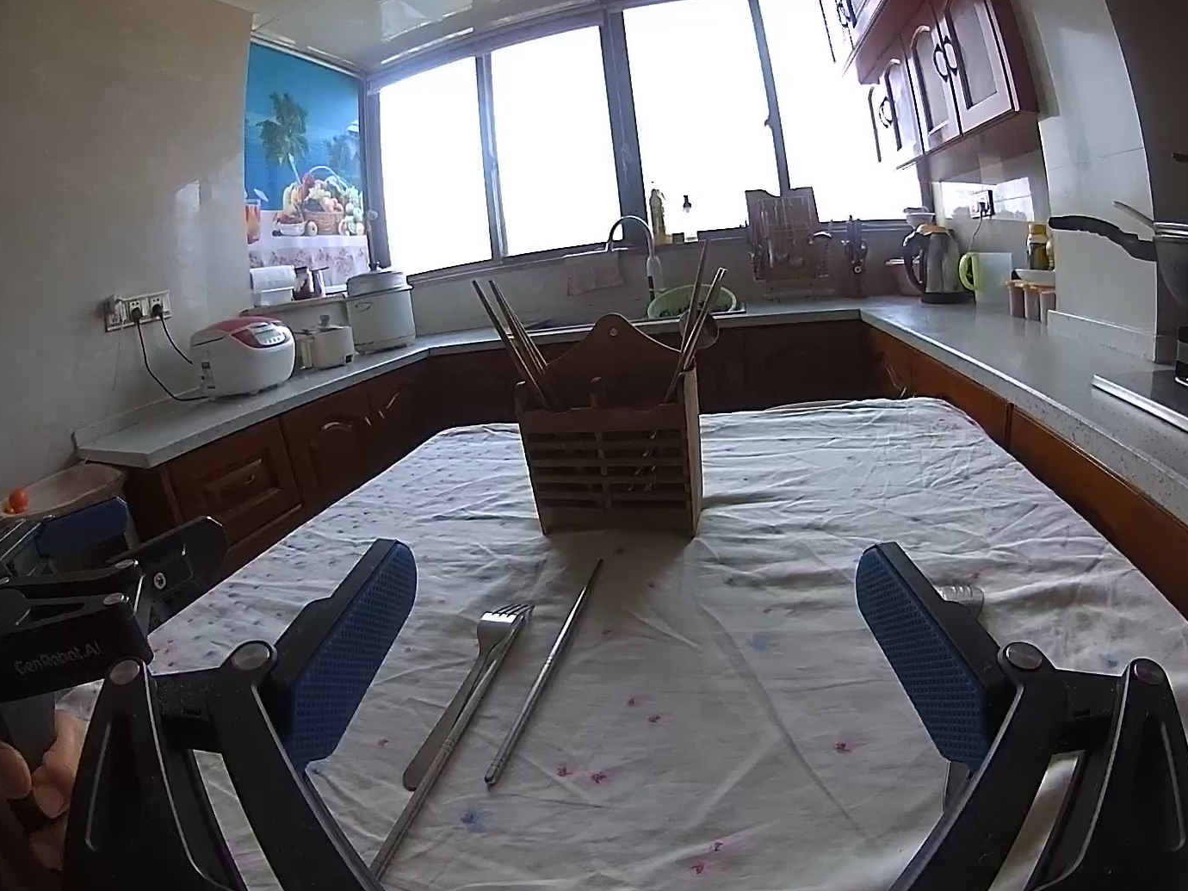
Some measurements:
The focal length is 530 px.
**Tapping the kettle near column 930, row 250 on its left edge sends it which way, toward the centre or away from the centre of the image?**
Away from the centre.

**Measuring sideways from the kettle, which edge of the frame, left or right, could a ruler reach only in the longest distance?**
Left.

